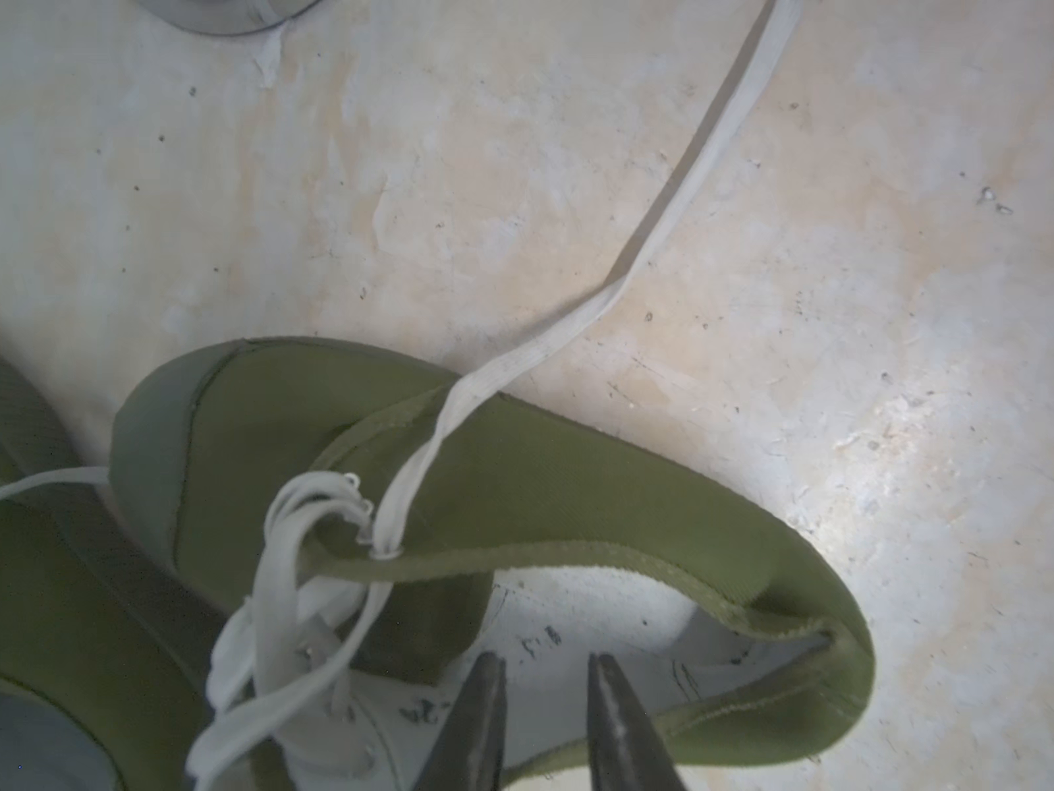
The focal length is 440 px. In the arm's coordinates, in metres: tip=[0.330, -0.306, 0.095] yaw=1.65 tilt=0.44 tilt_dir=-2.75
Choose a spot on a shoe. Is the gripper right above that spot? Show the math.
Shoe: pixel (37, 690)
Spot straight below the gripper: (560, 542)
Error right in the picture ≈ -0.169 m
Error up in the picture ≈ -0.035 m
Picture right, in the arm's axes = (cos(yaw), sin(yaw)) = (cos(1.65), sin(1.65)) = (-0.079, 0.997)
Picture up, in the arm's axes = (-sin(yaw), cos(yaw)) = (-0.997, -0.079)
Move = error right · picture right + error up · picture up = -0.169 · (-0.079, 0.997) + (-0.035) · (-0.997, -0.079) = (0.048, -0.166) m
New position = tip + move = (0.330, -0.306) + (0.048, -0.166) = (0.378, -0.472) m
Distance to move = √(0.048² + (-0.166)²) = 0.173 m
Lined up (within 0.02 m)? 0.173 ≥ 0.02, so no
